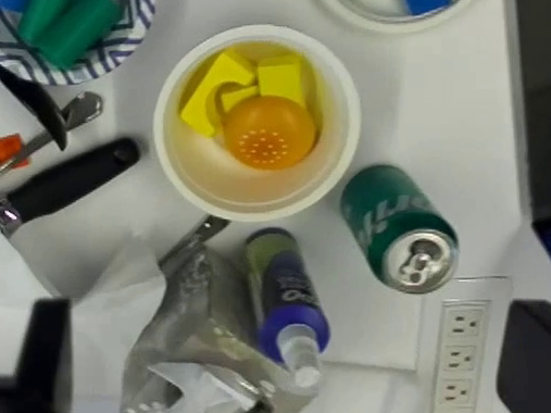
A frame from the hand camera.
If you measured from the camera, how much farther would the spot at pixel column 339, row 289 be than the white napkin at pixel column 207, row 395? 0.143 meters
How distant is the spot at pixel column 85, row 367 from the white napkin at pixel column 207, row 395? 0.188 meters
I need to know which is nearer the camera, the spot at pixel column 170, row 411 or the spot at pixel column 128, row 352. The spot at pixel column 170, row 411
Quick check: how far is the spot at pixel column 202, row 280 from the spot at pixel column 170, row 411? 0.116 meters
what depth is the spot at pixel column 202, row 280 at 0.674 meters
